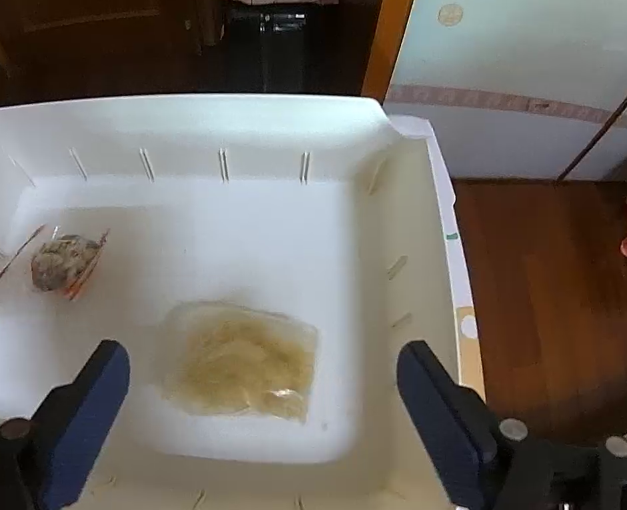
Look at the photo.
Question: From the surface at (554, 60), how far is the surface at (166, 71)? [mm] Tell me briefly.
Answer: Around 1146 millimetres.

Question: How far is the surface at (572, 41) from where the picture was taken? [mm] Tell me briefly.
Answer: Looks like 654 millimetres.

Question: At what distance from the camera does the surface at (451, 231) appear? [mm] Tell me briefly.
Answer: Maybe 306 millimetres.

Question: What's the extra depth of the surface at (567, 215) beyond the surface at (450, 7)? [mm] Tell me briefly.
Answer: Just about 578 millimetres.

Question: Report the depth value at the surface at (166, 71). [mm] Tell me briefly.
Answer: 1187 millimetres from the camera.

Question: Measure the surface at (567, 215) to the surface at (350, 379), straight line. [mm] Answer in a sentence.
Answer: I get 1255 millimetres.

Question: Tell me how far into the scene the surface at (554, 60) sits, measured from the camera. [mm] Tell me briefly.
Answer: Depth: 710 millimetres.

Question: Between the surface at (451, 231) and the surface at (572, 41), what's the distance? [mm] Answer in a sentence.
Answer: I'd say 715 millimetres.

